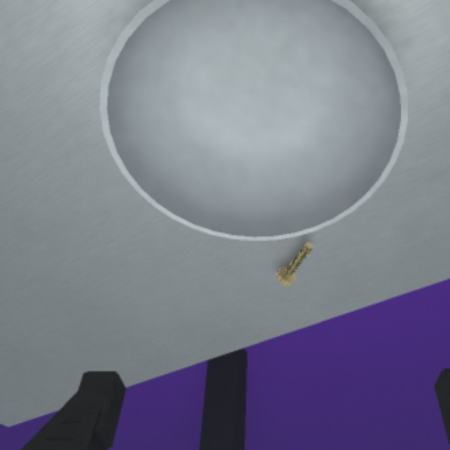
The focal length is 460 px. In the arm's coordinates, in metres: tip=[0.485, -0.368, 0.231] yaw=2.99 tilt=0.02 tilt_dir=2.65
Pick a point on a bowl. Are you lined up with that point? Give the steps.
Bowl: at (253, 105)
Where the gripper would land: (272, 82)
Error right in the picture ≈ -0.010 m
Error up in the picture ≈ -0.013 m
Picture right, in the arm's axes = (cos(yaw), sin(yaw)) = (cos(2.99), sin(2.99)) = (-0.989, 0.151)
Picture up, in the arm's axes = (-sin(yaw), cos(yaw)) = (-0.151, -0.989)
Move = error right · picture right + error up · picture up = -0.010 · (-0.989, 0.151) + (-0.013) · (-0.151, -0.989) = (0.012, 0.011) m
New position = tip + move = (0.485, -0.368) + (0.012, 0.011) = (0.497, -0.357) m
Distance to move = √(0.012² + 0.011²) = 0.016 m
Lined up (within 0.02 m)? 0.016 < 0.02, so yes
